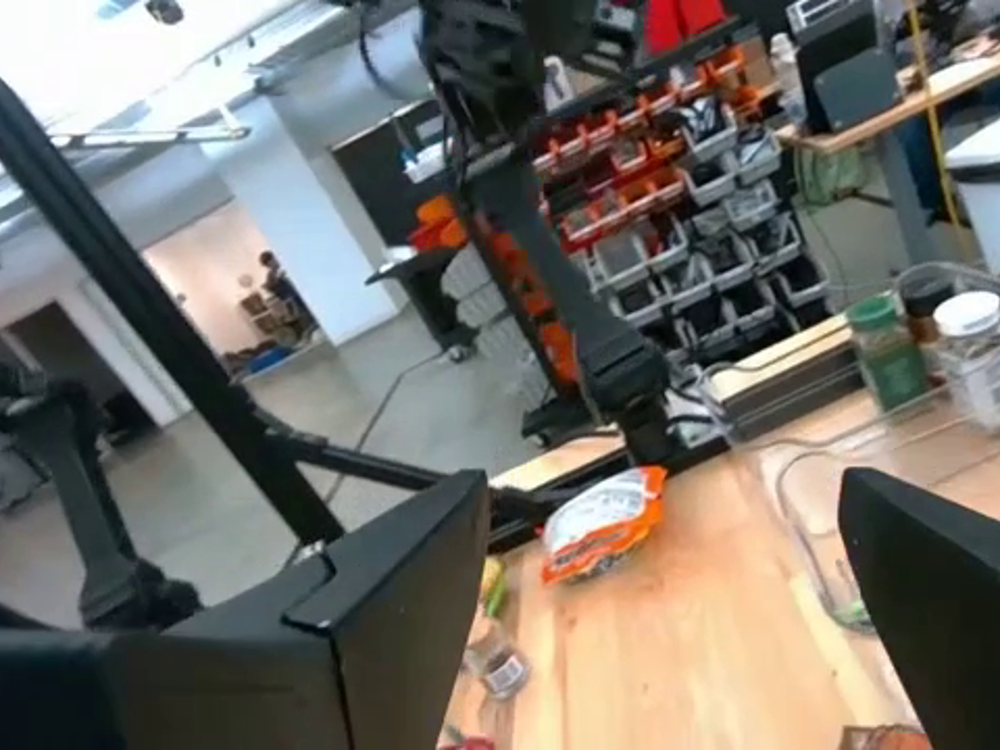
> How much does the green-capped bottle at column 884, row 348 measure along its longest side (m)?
0.10 metres
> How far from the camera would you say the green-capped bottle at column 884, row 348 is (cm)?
58 centimetres
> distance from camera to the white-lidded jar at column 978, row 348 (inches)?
20 inches
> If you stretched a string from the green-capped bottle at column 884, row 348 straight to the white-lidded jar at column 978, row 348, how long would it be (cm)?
8 centimetres
